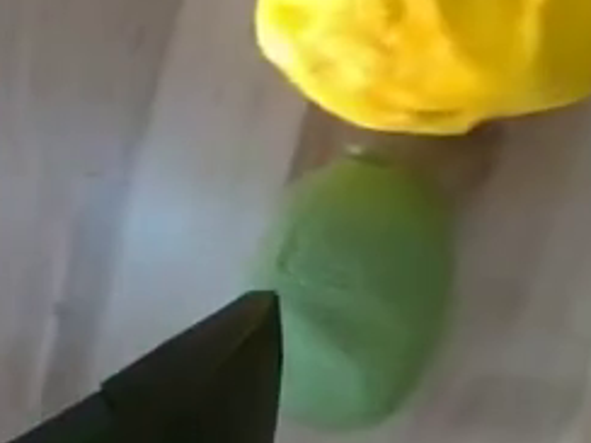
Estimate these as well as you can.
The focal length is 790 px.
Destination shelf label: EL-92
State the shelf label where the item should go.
EL-92
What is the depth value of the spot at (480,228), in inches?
6.8 inches
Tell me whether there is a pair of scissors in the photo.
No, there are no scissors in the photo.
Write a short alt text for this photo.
A blurry view of a rounded green object and a bright yellow object on a pale surface, with a dark gripper finger at the lower left.
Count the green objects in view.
There is one green object in view.
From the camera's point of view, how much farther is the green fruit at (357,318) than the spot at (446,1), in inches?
1.1 inches
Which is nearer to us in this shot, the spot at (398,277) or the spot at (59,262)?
The spot at (398,277)
